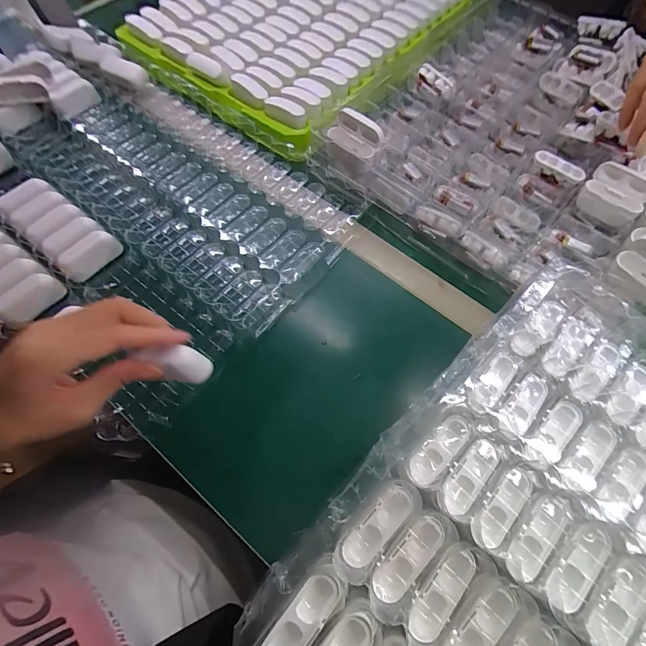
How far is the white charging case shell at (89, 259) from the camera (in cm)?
37.3
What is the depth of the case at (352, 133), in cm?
38.9
